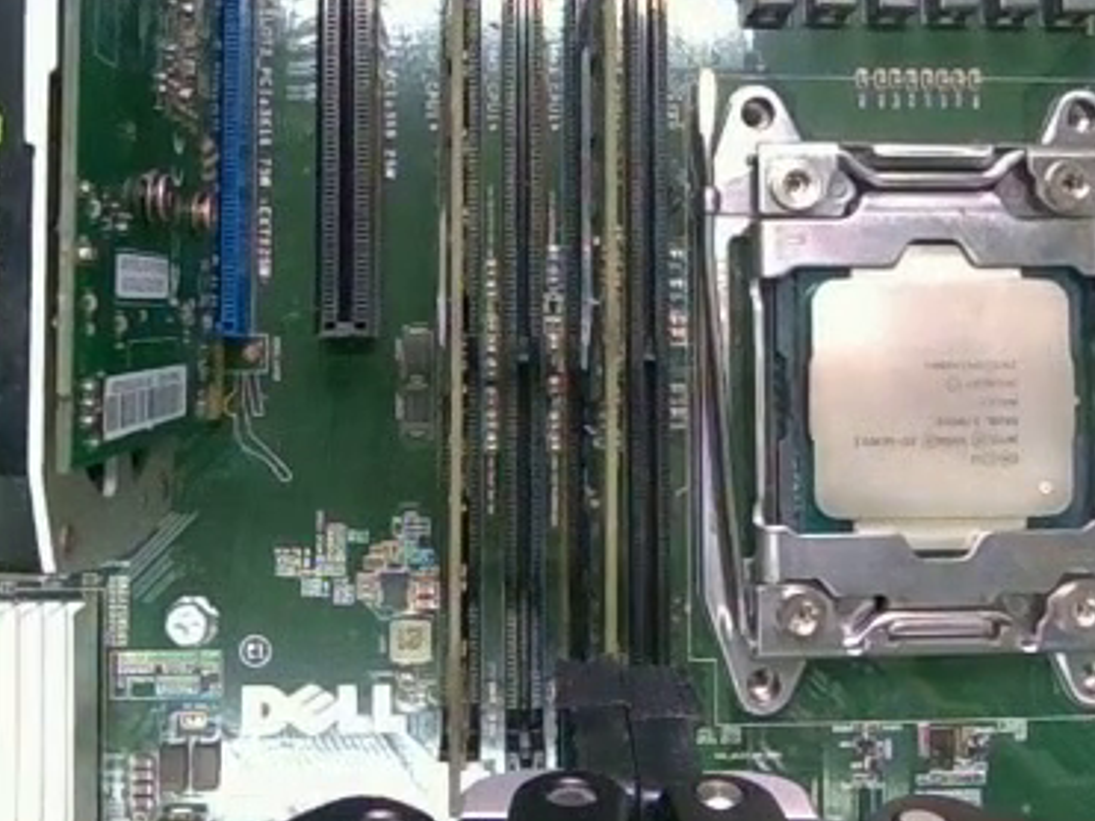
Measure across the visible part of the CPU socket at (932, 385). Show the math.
Actual span ≈ 8.3 cm
Opposite edges: (932, 146), (932, 654)
Apparent span = 654 - 146 = 508 px
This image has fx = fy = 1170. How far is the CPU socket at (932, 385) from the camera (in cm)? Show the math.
Depth = focal length * actual span / apparent span = 1170 * 8.3 / 508 = 19.1 cm
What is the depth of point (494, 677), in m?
0.187
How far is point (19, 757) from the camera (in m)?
0.177
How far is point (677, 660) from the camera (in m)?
0.190
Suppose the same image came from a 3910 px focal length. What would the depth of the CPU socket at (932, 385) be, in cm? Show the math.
Depth = focal length * actual span / apparent span = 3910 * 8.3 / 508 = 63.9 cm
